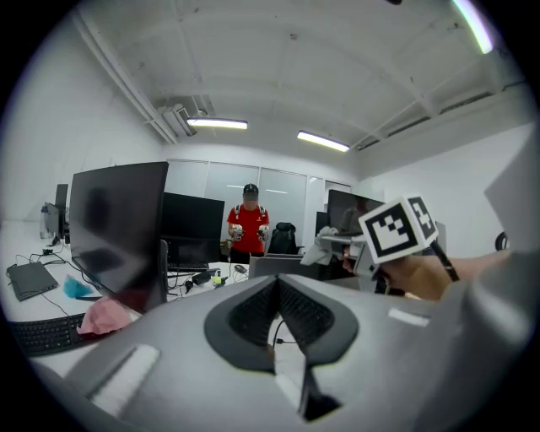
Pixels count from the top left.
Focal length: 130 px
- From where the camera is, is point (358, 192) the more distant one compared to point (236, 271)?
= Yes.
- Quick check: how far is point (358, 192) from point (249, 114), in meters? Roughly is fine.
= 3.4
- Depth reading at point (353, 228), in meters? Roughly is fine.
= 0.3
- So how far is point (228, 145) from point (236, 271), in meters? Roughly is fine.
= 2.9
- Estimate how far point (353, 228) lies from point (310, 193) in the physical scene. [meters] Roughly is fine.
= 2.9
